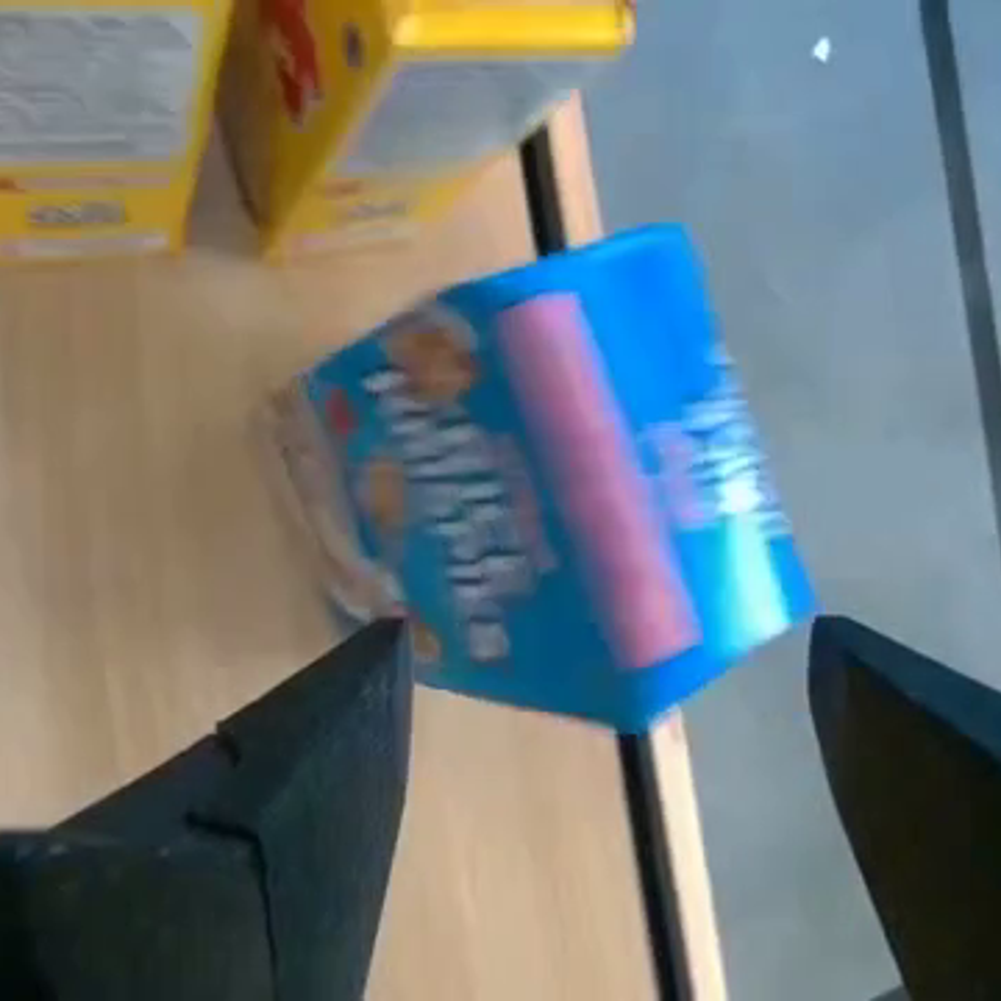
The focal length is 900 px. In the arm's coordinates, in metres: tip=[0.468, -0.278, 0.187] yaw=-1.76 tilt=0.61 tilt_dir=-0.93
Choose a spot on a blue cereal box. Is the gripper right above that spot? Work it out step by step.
Blue cereal box: pixel (590, 532)
Where the gripper would land: (549, 641)
Gap right in the picture ≈ 0.003 m
Gap up in the picture ≈ 0.016 m
Picture right, in the arm's axes = (cos(yaw), sin(yaw)) = (cos(-1.76), sin(-1.76)) = (-0.188, -0.982)
Picture up, in the arm's axes = (-sin(yaw), cos(yaw)) = (0.982, -0.188)
Move = gap right × picture right + gap up × picture up = 0.003 × (-0.188, -0.982) + 0.016 × (0.982, -0.188) = (0.015, -0.006) m
Target = tip + move = (0.468, -0.278) + (0.015, -0.006) = (0.483, -0.284) m
Distance to move = √(0.015² + (-0.006)²) = 0.016 m
Lined up (within 0.02 m)? 0.016 < 0.02, so yes
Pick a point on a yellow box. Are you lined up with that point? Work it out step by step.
Yellow box: pixel (54, 87)
Where the gripper would land: (549, 641)
Gap right in the picture ≈ -0.068 m
Gap up in the picture ≈ 0.080 m
Picture right, in the arm's axes = (cos(yaw), sin(yaw)) = (cos(-1.76), sin(-1.76)) = (-0.188, -0.982)
Picture up, in the arm's axes = (-sin(yaw), cos(yaw)) = (0.982, -0.188)
Move = gap right × picture right + gap up × picture up = -0.068 × (-0.188, -0.982) + 0.080 × (0.982, -0.188) = (0.091, 0.052) m
Target = tip + move = (0.468, -0.278) + (0.091, 0.052) = (0.559, -0.226) m
Distance to move = √(0.091² + 0.052²) = 0.105 m
Lined up (within 0.02 m)? 0.105 ≥ 0.02, so no
